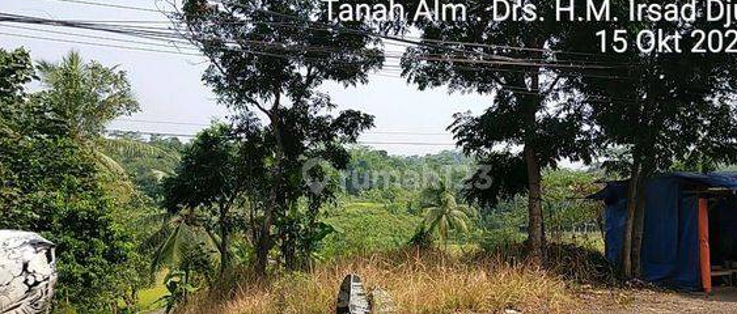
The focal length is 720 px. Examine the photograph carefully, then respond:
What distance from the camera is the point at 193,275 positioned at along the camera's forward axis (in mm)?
23236

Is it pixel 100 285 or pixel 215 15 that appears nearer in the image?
pixel 215 15

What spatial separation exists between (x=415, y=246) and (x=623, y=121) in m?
5.02

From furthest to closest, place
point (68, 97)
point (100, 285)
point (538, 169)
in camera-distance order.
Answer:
point (68, 97) > point (100, 285) > point (538, 169)

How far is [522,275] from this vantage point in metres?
13.7

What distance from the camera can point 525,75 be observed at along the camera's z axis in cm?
1588

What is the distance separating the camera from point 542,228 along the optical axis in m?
16.4

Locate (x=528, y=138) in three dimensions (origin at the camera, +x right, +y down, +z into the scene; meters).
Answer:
(3.42, -0.41, 15.39)

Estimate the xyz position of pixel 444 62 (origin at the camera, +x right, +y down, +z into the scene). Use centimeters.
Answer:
(169, -211, 1609)

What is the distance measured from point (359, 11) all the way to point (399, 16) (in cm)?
106

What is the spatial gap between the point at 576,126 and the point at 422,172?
97.1ft

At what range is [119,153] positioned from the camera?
111ft

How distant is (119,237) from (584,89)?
13.4 metres

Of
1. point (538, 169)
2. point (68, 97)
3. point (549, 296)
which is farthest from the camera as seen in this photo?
point (68, 97)

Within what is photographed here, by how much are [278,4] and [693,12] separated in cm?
837

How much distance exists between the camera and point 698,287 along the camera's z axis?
50.3ft

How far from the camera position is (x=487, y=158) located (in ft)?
56.1

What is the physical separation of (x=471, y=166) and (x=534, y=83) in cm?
323

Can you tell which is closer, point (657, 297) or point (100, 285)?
point (657, 297)

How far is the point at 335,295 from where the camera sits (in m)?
12.3

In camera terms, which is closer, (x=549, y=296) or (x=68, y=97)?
(x=549, y=296)

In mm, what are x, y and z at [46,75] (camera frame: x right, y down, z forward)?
(-12245, -3105, 28157)

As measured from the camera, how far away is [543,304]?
42.7ft
